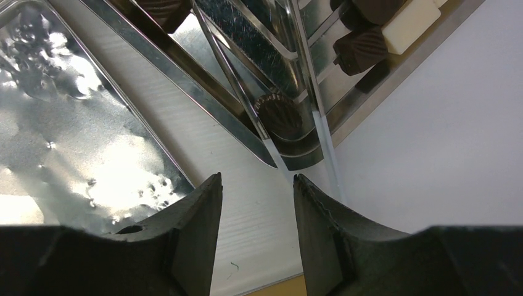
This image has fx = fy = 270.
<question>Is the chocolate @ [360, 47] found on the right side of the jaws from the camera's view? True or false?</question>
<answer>true</answer>
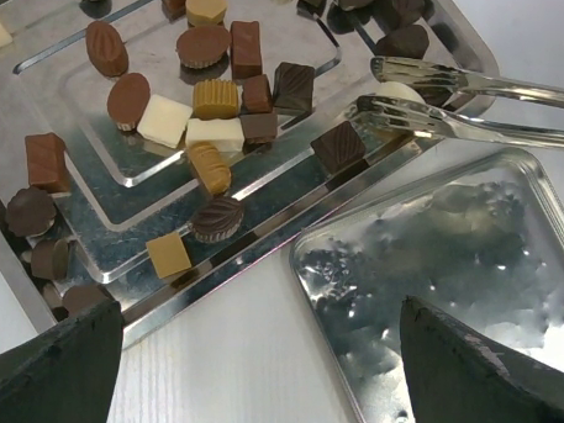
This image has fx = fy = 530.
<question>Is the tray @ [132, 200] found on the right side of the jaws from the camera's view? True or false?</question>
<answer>false</answer>
